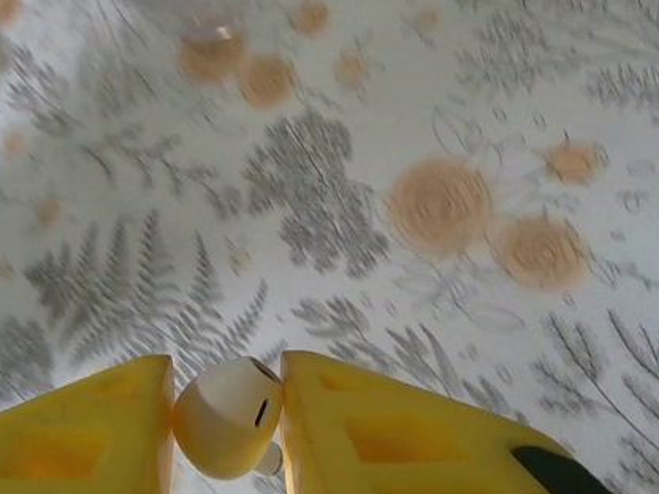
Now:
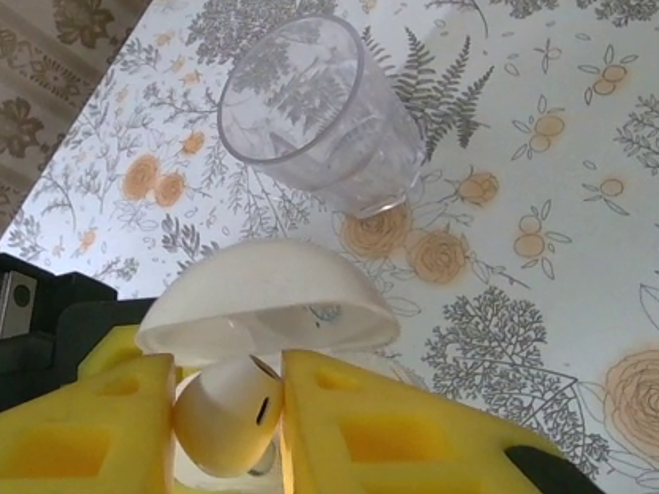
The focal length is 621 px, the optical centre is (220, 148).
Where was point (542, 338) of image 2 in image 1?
[347, 153]
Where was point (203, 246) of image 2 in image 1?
[37, 68]
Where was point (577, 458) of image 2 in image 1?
[362, 253]
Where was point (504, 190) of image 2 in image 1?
[333, 21]
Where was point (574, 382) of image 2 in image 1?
[369, 191]
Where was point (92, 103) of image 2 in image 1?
out of view
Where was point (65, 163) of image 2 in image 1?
out of view
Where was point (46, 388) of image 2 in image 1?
moved
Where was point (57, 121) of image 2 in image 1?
out of view
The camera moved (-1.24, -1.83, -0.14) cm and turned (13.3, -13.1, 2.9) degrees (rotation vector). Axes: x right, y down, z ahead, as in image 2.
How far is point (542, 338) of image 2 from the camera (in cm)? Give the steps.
Same point in image 1: (347, 153)
Lens distortion: small
With the camera's turn undone = (347, 153) rotated by (-13.3, 13.1, -2.9) degrees = (516, 296)
Disparity in y = 296 − 338 = -42 px
Pixels from centre = 296 − 148 = 148 px
Depth = (focal length × move down − pixels from centre × move ahead) / disparity = (621 × (-1.83) − 148 × (-0.14)) / (-42) = (-1136.43 − (-20.72)) / (-42) = -1115.71 / (-42) = 26.6 cm
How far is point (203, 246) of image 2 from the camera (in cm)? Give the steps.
Same point in image 1: (37, 68)
Lens distortion: small
With the camera's turn undone = (37, 68) rotated by (-13.3, 13.1, -2.9) degrees = (185, 219)
Disparity in y = 219 − 246 = -27 px
Pixels from centre = 219 − 148 = 71 px
Depth = (focal length × move down − pixels from centre × move ahead) / disparity = (621 × (-1.83) − 71 × (-0.14)) / (-27) = (-1136.43 − (-9.94)) / (-27) = -1126.49 / (-27) = 41.7 cm
